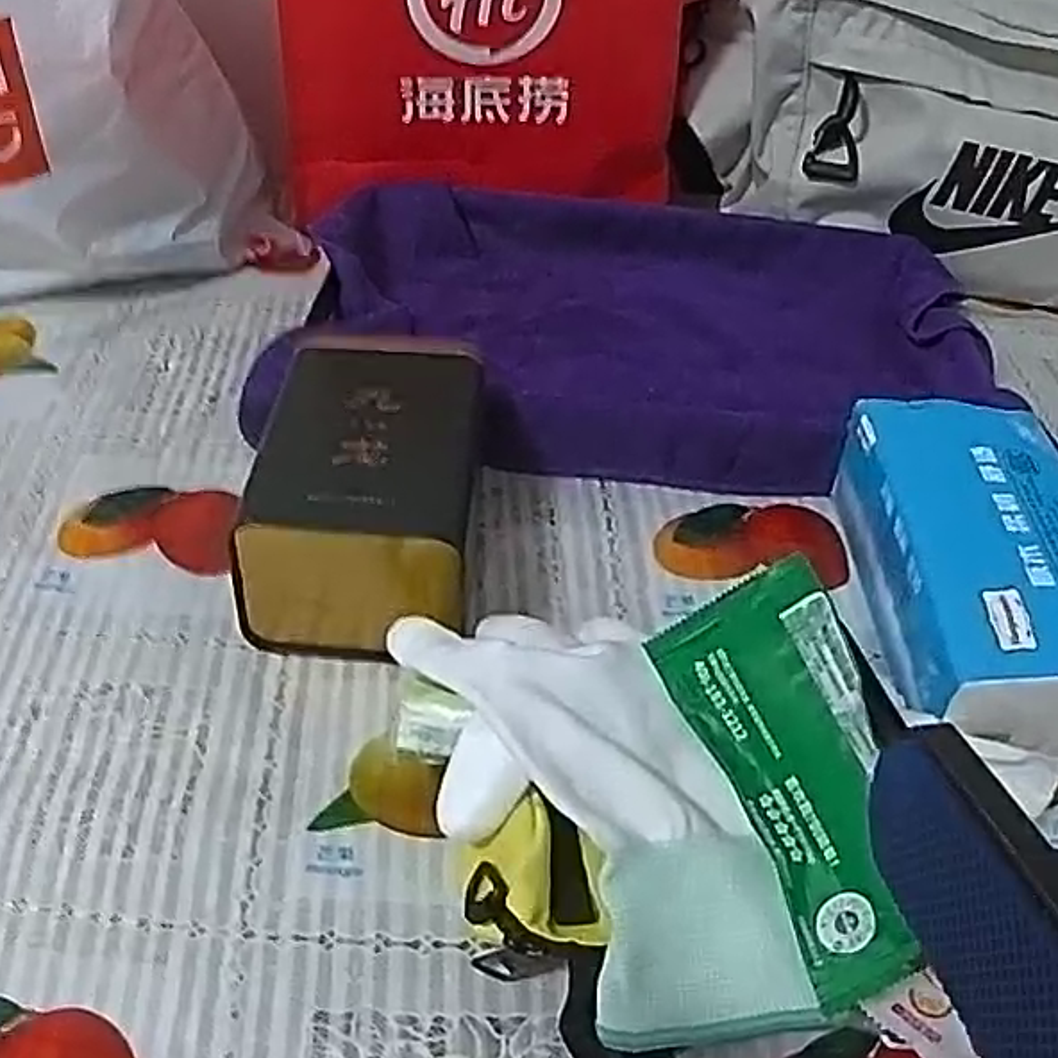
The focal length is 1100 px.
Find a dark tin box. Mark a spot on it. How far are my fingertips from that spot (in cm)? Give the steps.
Where the fingertips would meet: at (415, 704), depth ~ 13.1 cm
Dark tin box: at (363, 492), depth ~ 37.3 cm
Forward = object depth - fingertip depth = 37.3 - 13.1 = 24.2 cm
Right of the fingertips ~ -1.8 cm
Down from the fingertips ~ -0.9 cm
Total distance = sqrt(forward**2 + right**2 + down**2) = sqrt(24.2**2 + (-1.8)**2 + (-0.9)**2) = 24.3 cm
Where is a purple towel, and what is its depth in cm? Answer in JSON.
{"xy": [658, 313], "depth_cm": 58.3}
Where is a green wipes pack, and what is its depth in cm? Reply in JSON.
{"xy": [765, 787], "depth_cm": 28.4}
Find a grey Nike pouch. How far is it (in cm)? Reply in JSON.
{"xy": [953, 152], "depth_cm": 57.1}
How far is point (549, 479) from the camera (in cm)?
47.6
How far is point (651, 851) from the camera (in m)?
0.272
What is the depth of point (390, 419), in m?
0.405
